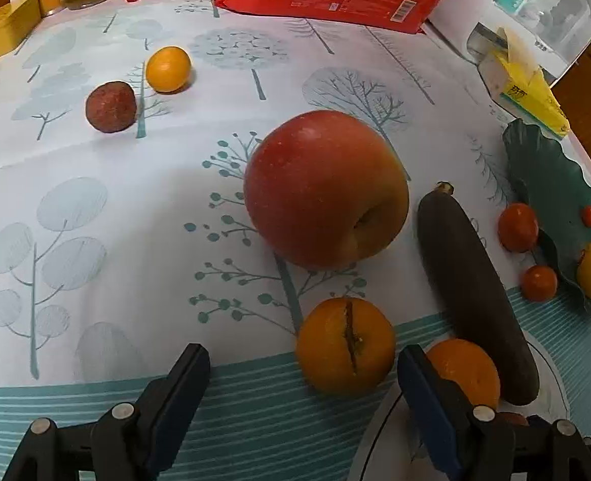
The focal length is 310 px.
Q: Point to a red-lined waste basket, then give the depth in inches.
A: I don't see the red-lined waste basket anywhere in the frame.
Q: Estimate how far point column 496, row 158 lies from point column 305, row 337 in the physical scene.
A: That's roughly 10.5 inches.
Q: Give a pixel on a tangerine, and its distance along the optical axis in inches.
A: column 345, row 345, 4.1 inches
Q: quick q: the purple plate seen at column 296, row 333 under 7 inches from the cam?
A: I can't spot any purple plate.
